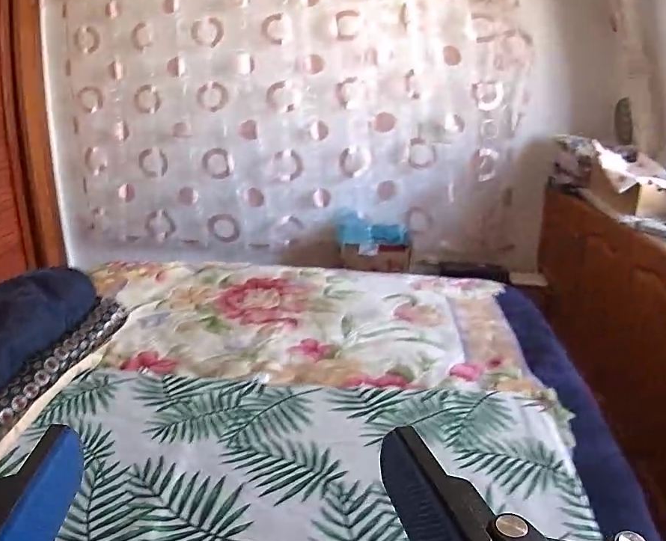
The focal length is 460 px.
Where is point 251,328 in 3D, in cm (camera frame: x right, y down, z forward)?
(-20.4, 14.6, 114.6)

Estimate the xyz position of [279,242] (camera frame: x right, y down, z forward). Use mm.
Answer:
(-244, -127, 2138)

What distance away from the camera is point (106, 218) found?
2114 millimetres

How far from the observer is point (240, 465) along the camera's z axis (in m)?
0.38

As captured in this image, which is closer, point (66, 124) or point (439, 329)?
point (439, 329)

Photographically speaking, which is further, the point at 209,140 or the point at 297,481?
the point at 209,140

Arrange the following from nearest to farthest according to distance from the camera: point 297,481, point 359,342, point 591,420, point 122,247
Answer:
point 297,481 < point 591,420 < point 359,342 < point 122,247

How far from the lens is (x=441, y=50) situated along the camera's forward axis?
182.3 cm

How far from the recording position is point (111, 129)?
1.95m

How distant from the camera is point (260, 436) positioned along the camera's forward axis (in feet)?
1.36

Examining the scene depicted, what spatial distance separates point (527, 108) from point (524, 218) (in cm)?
50.4

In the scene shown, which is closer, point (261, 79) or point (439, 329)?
point (439, 329)

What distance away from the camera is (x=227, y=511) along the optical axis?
0.33 meters

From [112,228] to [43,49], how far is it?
1015mm

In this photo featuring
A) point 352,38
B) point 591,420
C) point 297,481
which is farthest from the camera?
point 352,38

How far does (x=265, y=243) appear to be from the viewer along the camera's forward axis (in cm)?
214.1

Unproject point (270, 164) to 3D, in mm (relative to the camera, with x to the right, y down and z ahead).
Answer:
(-265, -468, 2020)

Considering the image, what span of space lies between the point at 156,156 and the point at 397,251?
3.810 ft

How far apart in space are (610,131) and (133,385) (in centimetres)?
230.4

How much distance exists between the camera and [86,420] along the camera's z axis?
412mm

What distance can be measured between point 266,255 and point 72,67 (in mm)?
1327

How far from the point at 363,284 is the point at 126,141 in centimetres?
134.2

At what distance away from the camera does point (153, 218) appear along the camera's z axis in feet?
6.91
